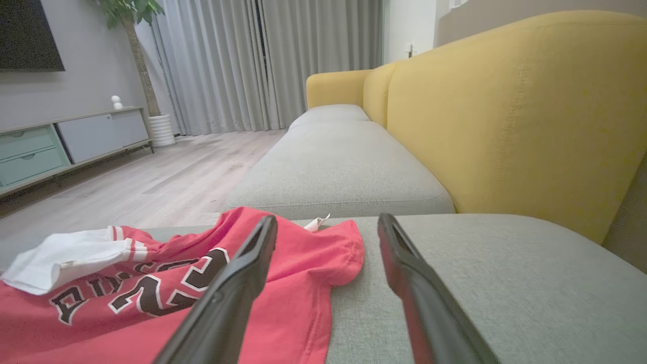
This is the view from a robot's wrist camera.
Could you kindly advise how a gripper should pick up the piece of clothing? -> Gently pinch a fold and lift slowly.
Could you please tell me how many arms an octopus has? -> An octopus has eight arms.
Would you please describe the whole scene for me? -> A red and white garment with dark lettering lies on the grey seat of a long sofa with a yellow back, and two dark gripper fingers reach in from the bottom. Beyond the sofa there are grey curtains and a tall potted plant. A low cabinet stands on the left, beneath a dark screen on the wall.
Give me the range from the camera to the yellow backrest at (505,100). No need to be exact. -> Approx. 44cm
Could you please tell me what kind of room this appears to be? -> It appears to be a living room with a light wood-look floor.
